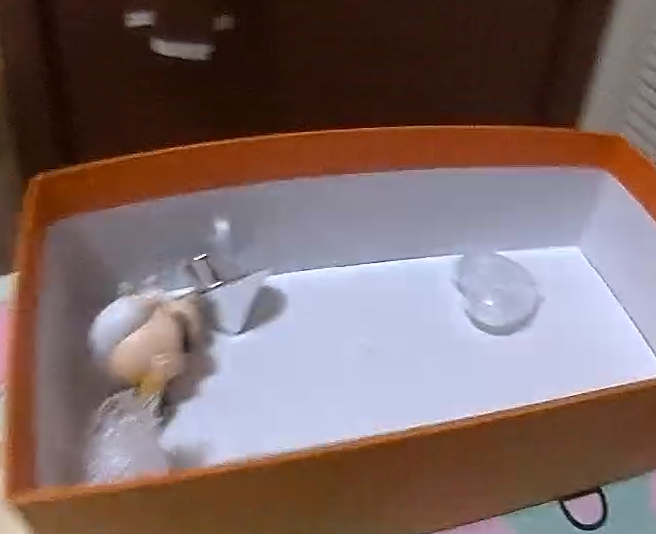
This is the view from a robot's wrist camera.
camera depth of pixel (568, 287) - 263mm
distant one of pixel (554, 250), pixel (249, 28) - pixel (249, 28)
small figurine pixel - (152, 337)
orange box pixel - (391, 487)
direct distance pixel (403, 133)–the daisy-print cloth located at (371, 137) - can't see any daisy-print cloth
